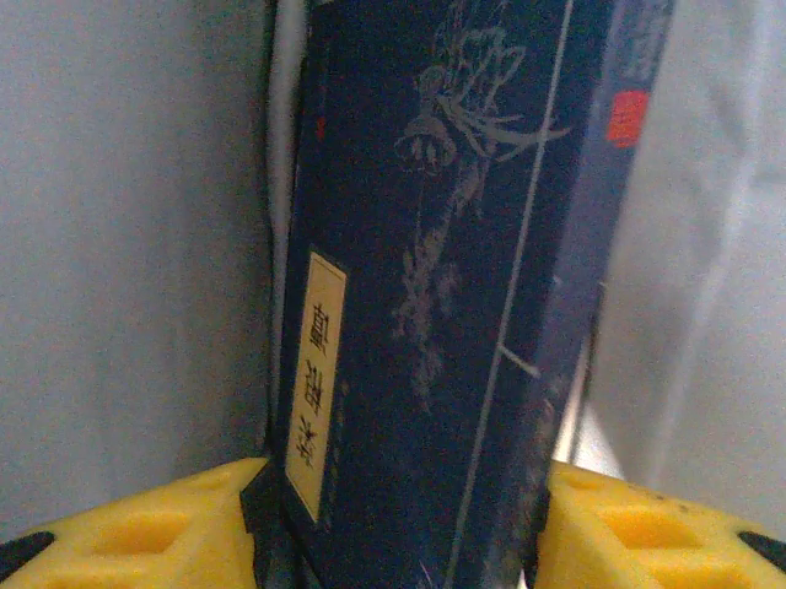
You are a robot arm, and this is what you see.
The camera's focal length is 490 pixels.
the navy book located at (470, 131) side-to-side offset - right: 10 millimeters
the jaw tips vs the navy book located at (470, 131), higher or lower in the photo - lower
